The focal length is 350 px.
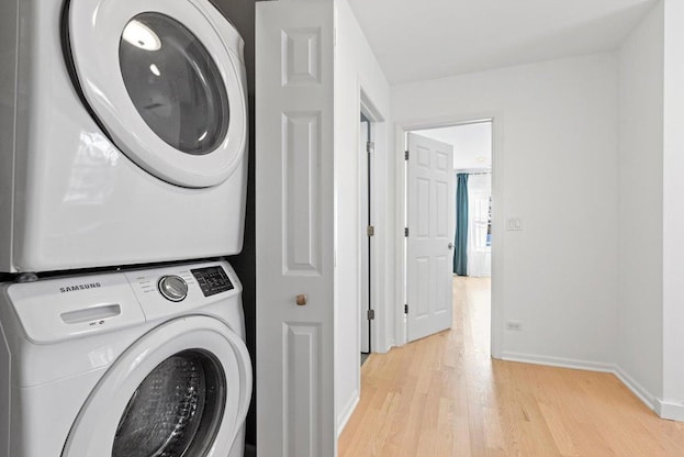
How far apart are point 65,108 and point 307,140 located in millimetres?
651

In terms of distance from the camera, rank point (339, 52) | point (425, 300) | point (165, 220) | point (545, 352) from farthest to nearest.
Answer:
point (425, 300) → point (545, 352) → point (339, 52) → point (165, 220)

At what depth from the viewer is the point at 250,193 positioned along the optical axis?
4.53 feet

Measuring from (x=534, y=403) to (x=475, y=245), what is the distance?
245 inches

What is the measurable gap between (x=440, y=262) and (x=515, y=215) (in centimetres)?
96

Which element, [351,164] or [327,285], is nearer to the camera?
[327,285]

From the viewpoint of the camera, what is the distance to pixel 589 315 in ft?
8.84

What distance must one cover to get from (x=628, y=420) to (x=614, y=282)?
1.04m

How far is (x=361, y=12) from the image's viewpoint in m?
2.19

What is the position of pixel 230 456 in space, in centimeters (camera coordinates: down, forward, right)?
(70, 107, -34)

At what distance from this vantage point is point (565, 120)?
2739 millimetres

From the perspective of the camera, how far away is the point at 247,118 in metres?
1.18

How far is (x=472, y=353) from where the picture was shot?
3.00 m

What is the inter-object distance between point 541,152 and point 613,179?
1.75ft

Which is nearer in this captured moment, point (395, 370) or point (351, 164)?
point (351, 164)

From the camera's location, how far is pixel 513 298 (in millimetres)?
2893

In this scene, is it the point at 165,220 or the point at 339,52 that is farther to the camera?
the point at 339,52

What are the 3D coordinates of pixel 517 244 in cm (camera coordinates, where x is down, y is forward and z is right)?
(13, 289, 147)

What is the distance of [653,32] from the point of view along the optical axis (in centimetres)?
211

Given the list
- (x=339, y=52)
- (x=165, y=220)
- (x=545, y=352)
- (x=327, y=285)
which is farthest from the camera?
(x=545, y=352)

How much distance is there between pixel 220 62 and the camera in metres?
1.02

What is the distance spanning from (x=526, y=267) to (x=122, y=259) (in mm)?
2923

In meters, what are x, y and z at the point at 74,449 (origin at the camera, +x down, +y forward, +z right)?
(0.40, 0.63, -0.49)
